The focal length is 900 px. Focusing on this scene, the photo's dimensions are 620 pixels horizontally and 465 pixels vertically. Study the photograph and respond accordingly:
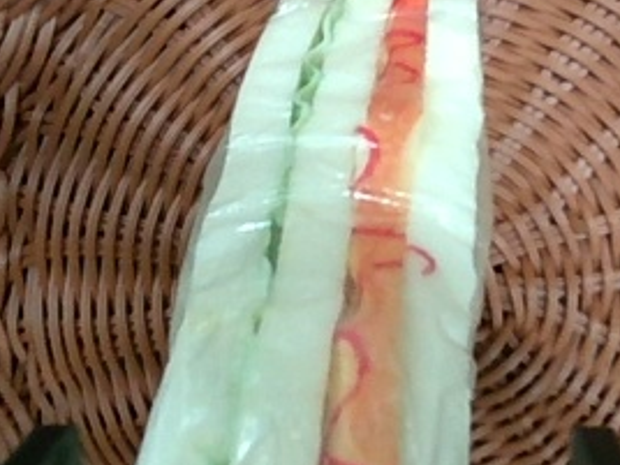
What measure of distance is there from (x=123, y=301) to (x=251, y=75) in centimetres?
8.1

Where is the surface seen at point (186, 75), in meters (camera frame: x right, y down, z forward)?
(-0.031, -0.041, 0.232)

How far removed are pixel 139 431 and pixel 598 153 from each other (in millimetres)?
141

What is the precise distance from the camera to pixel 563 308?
0.231m

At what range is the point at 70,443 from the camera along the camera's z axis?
15.3 centimetres

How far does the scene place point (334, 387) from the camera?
0.448ft

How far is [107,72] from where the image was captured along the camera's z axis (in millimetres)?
233

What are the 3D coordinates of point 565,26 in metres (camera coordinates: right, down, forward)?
(0.065, -0.052, 0.219)

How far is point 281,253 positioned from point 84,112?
0.103 metres

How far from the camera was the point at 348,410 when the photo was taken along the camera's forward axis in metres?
0.134

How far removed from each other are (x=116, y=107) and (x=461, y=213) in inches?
4.31

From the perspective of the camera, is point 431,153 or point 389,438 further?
point 431,153

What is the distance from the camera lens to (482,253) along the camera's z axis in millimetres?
165

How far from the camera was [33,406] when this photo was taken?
250mm

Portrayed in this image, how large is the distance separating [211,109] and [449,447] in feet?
0.409

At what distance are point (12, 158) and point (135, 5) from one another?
2.00 inches

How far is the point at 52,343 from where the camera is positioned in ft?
0.807

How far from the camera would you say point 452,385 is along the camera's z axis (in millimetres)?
142

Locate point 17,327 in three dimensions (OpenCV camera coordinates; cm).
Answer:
(-7.6, 2.4, 24.7)
